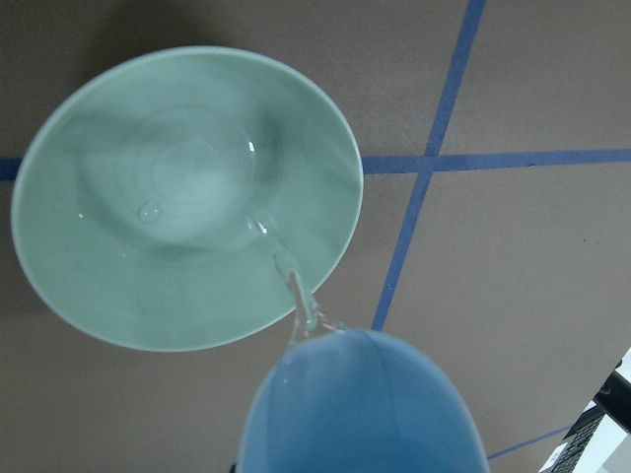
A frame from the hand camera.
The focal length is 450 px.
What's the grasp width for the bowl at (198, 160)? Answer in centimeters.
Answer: 11.4 centimeters.
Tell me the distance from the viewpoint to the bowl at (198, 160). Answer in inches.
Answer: 7.4 inches.
